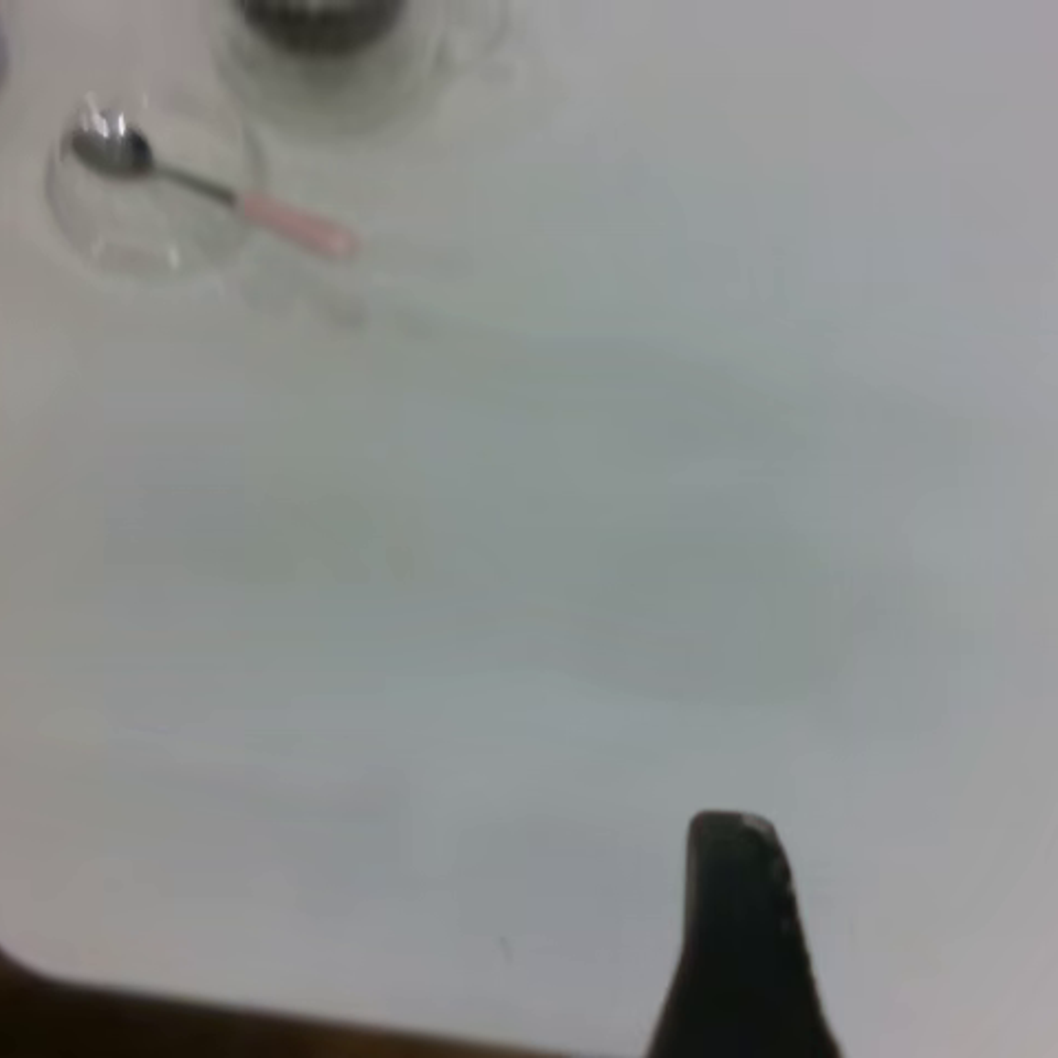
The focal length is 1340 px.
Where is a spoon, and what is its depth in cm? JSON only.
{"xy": [113, 148], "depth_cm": 56.2}
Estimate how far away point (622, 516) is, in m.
0.513
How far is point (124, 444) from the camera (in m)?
0.509
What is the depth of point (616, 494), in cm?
51.7
